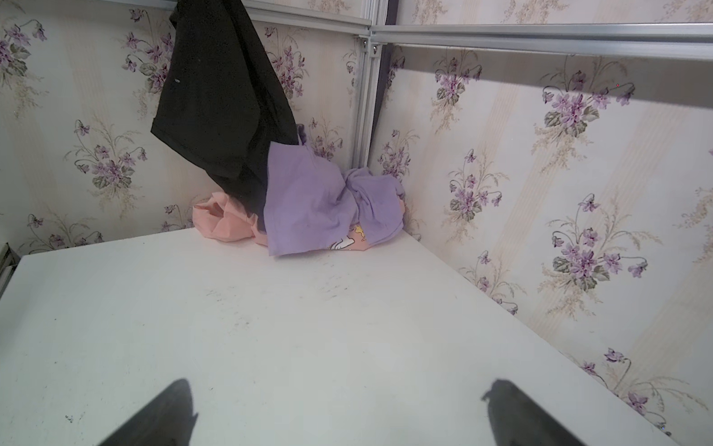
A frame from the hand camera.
Give me the range from the camera to pixel 588,339. I need it in cm. No need to be exact. Answer in JSON.
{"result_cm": 47}
Which is closest to the camera between pixel 153,60 and pixel 457,76? Answer in JSON.
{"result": "pixel 153,60"}
How far is pixel 530,102 from me, looking through this camera? I need it in cm. No need to be exact. Answer in JSON.
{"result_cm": 52}
Which is nearer in depth, pixel 627,422 or pixel 198,277? Answer in JSON.
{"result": "pixel 627,422"}
From where this photo was taken, how far away is pixel 159,278? I need it in cm. No need to be exact. Answer in JSON.
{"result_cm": 48}
Can you measure pixel 153,60 to pixel 457,76? I need it in cm. No need to be exact. Answer in JSON.
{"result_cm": 58}
